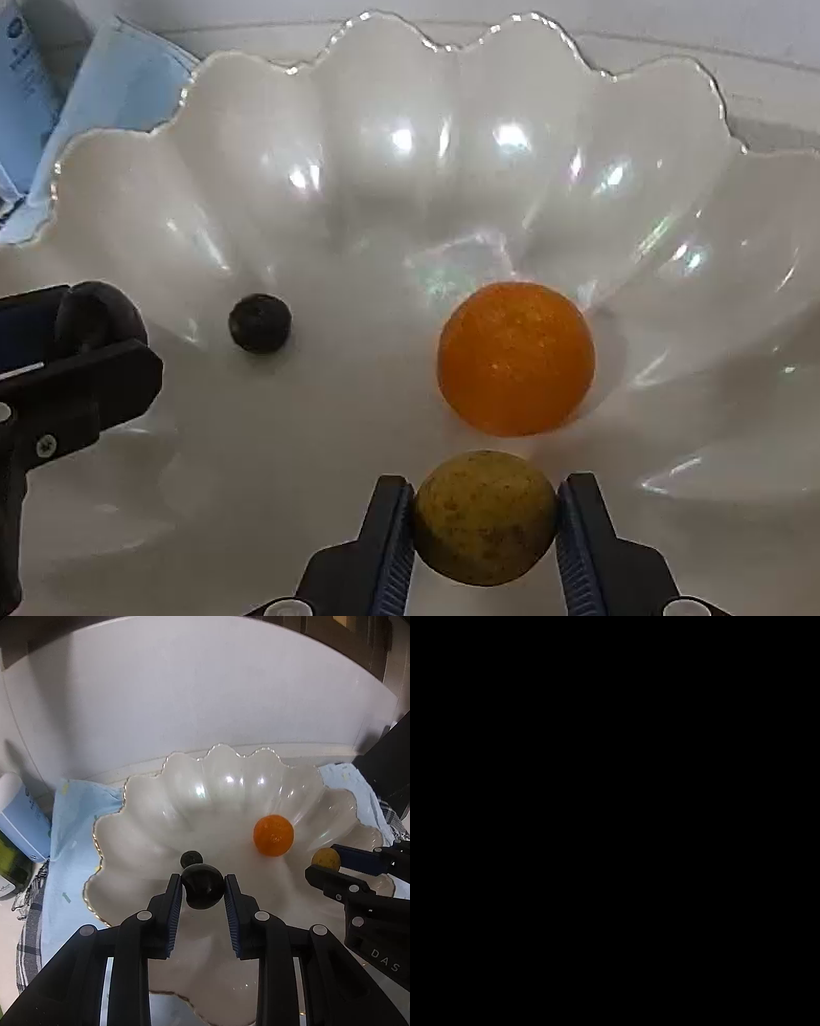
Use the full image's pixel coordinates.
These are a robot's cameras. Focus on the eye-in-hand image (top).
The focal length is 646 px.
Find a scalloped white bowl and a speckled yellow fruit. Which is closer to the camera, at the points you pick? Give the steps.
Scalloped white bowl: at (790, 269), depth ≈ 17.4 cm
Speckled yellow fruit: at (484, 533), depth ≈ 10.5 cm
Compare the depths: 10.5 < 17.4
Closer to the camera: speckled yellow fruit
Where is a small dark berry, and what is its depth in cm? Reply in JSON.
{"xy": [260, 322], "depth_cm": 20.9}
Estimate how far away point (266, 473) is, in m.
0.188
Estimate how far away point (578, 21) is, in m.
0.236
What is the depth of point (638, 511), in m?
0.172
